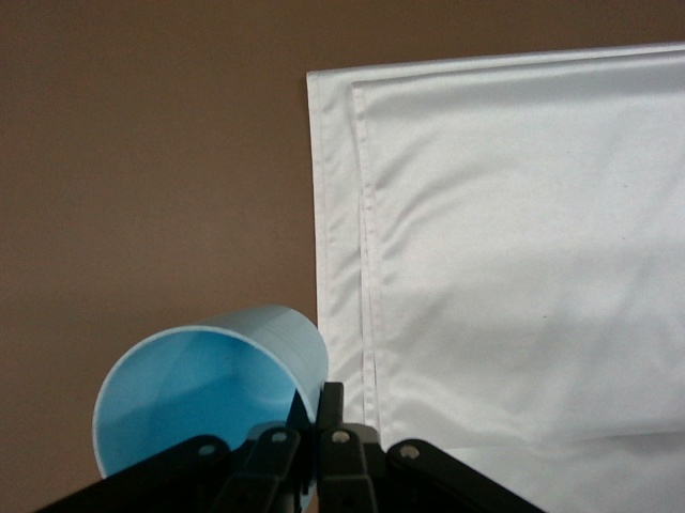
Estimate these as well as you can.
Locate the cup with one point. Answer: [204, 397]
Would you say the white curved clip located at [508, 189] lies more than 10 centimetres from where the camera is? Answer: Can't see any white curved clip.
